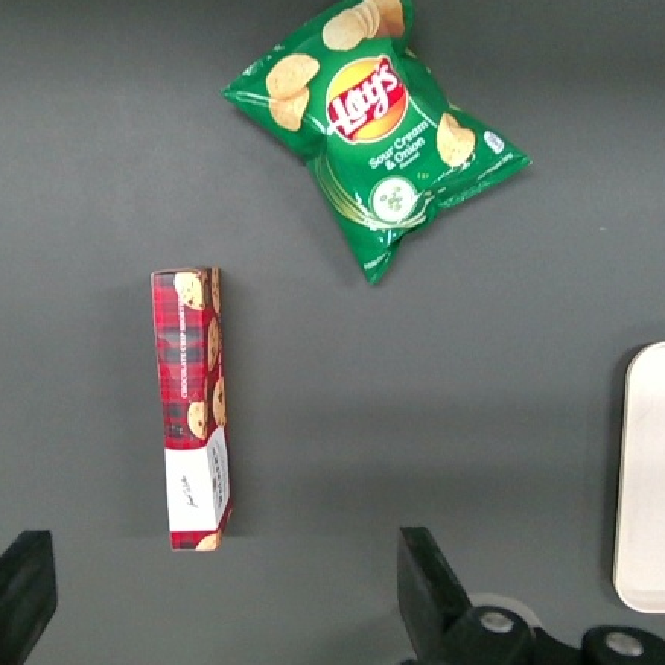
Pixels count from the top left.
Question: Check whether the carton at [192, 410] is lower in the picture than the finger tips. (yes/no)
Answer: No.

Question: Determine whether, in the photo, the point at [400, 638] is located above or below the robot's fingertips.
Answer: The point at [400, 638] appears below the robot's fingertips in the photo.

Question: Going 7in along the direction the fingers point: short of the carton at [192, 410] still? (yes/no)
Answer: Yes.

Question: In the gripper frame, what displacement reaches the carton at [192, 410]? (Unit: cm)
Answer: The gripper should go 4.4cm left, 5.5cm down and 31.0cm forward.

